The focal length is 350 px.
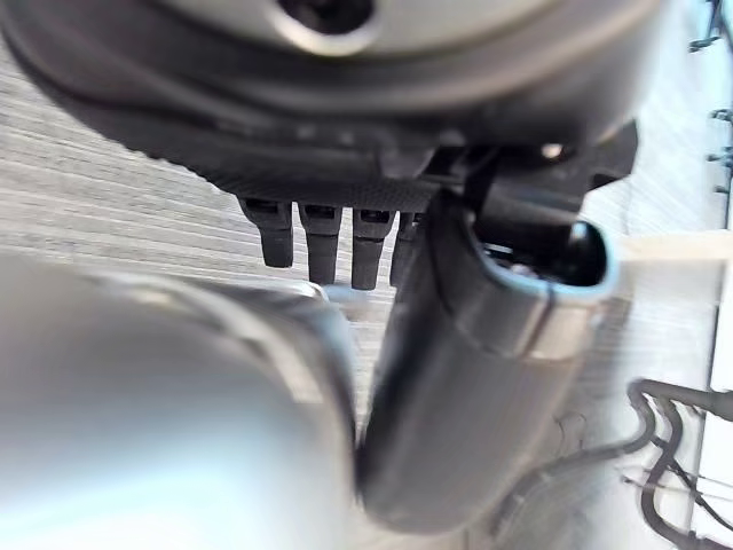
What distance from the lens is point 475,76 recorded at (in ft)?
0.143

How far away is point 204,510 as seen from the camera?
78 millimetres

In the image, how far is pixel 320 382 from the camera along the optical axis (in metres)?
0.092

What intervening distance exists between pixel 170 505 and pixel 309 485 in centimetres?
3.0

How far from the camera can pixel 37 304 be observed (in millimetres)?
84

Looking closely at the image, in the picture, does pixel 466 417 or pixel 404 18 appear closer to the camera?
pixel 404 18

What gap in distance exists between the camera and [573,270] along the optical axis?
0.185 feet

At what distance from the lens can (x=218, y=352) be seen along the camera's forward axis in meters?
0.086

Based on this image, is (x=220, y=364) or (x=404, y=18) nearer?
(x=404, y=18)

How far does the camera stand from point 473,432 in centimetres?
6.7

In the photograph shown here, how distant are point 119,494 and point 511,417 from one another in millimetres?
83

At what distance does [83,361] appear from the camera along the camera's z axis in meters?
0.078

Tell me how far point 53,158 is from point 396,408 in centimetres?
61.0

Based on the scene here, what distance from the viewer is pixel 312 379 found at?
0.092 meters

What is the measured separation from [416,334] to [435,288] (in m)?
0.010

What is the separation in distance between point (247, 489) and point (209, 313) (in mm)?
45

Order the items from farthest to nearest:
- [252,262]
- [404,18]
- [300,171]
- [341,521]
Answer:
[252,262], [341,521], [300,171], [404,18]

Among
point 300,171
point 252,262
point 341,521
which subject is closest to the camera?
point 300,171

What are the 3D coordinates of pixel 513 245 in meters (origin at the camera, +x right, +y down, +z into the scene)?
(0.023, -0.007, 0.060)

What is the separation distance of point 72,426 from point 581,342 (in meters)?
0.102

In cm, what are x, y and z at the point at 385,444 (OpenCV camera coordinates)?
(0.1, 3.5, 7.8)

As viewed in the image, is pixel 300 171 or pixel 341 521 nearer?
pixel 300 171

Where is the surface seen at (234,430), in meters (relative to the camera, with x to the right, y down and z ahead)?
(-0.034, 0.032, 0.079)
